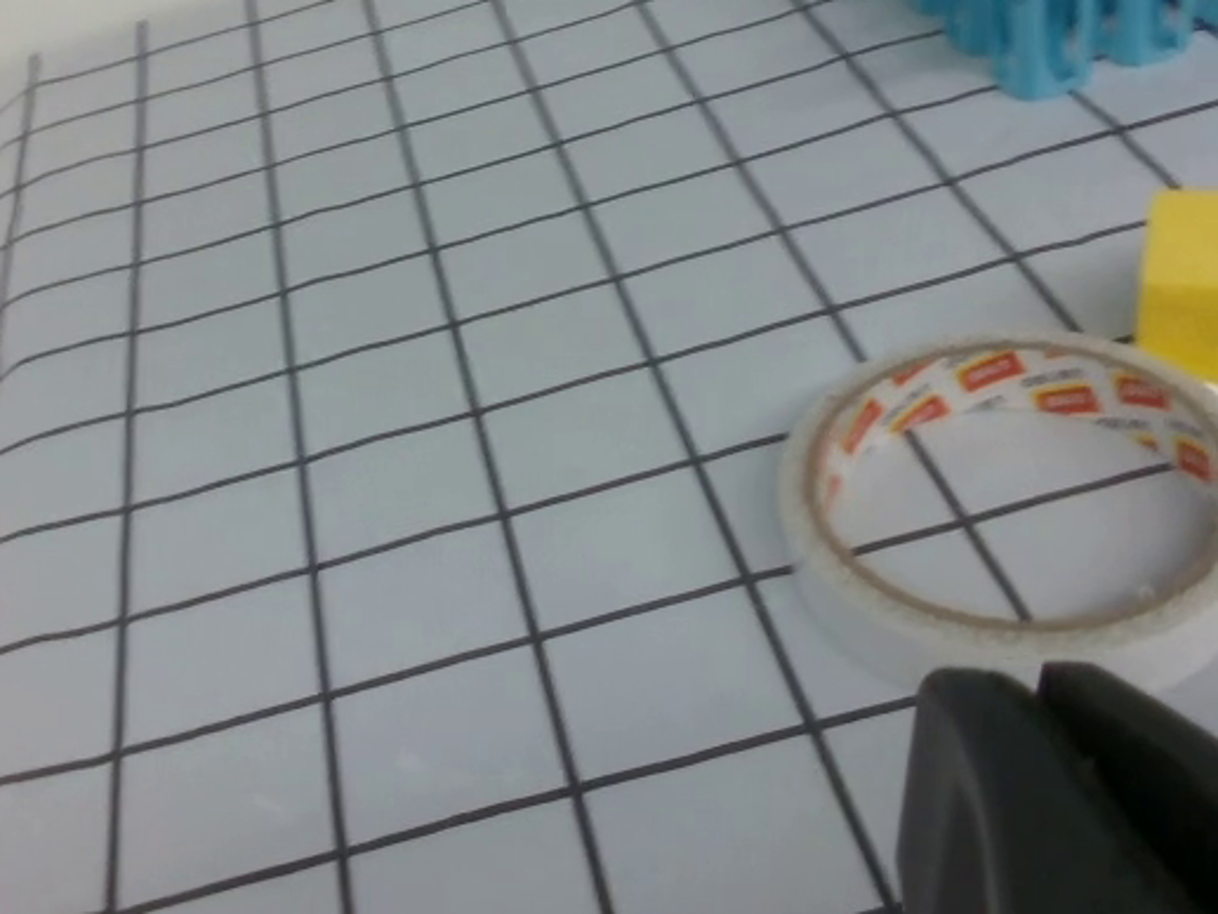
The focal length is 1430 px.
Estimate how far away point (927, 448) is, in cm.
31.9
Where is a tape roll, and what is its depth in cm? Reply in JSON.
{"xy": [901, 634], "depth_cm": 26.3}
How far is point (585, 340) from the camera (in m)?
0.38
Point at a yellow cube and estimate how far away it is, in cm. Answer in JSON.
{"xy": [1183, 250], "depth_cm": 29.9}
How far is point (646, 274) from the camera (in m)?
0.39
